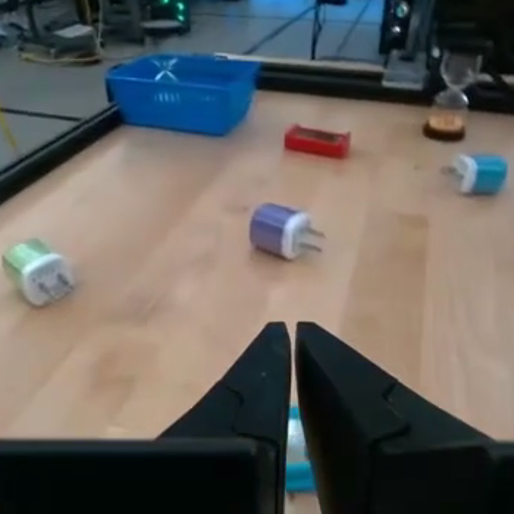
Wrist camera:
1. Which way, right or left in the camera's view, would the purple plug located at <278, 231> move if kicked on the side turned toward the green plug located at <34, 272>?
right
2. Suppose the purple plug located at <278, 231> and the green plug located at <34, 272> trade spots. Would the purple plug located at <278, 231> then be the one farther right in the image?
no
